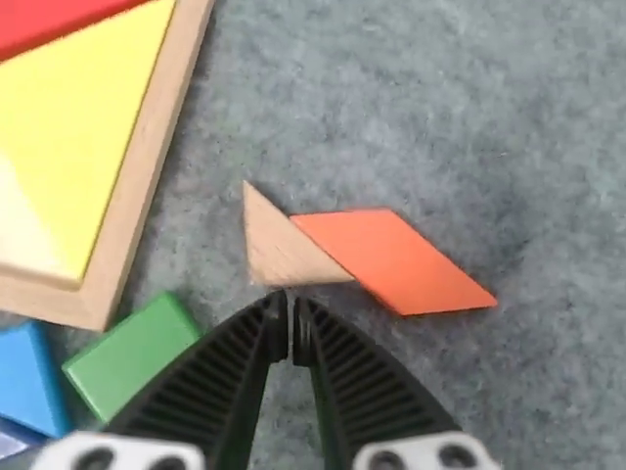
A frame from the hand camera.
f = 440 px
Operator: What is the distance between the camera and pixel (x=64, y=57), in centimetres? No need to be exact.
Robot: That's 14 cm.
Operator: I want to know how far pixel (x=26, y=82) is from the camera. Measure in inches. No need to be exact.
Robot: It's about 6 in away.
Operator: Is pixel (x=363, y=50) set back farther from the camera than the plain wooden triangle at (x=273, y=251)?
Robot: Yes.
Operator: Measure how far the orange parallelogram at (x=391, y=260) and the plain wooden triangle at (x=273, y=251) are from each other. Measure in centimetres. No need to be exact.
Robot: Looks like 4 cm.
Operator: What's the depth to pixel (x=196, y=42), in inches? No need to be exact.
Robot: It's about 6 in away.
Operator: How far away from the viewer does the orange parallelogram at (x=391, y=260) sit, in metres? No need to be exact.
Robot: Close to 0.14 m.
